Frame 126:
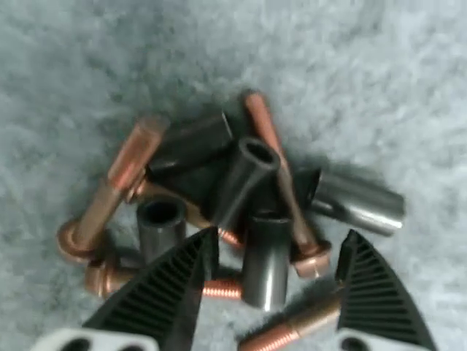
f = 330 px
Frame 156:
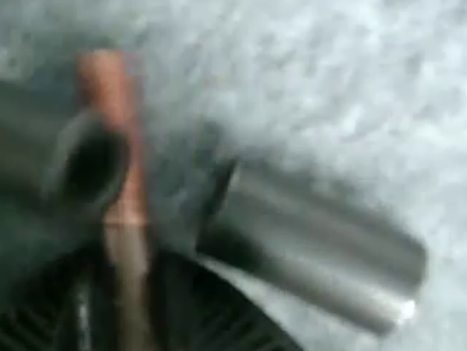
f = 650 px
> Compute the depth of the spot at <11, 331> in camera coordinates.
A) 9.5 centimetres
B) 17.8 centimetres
A
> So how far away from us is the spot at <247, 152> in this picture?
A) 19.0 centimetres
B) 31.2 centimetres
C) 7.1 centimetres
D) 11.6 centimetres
D
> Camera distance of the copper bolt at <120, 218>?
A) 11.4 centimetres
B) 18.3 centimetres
A
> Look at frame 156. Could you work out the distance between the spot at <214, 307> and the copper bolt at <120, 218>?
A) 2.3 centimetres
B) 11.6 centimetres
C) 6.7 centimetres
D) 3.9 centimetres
A
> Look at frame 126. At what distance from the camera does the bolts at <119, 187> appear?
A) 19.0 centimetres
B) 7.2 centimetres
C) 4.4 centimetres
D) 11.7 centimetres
D
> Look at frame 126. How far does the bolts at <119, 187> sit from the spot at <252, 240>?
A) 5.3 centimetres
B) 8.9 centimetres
A
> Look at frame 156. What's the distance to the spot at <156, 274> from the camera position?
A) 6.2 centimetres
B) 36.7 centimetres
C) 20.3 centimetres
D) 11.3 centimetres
D
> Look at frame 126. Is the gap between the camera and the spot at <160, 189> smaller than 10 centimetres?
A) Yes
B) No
B
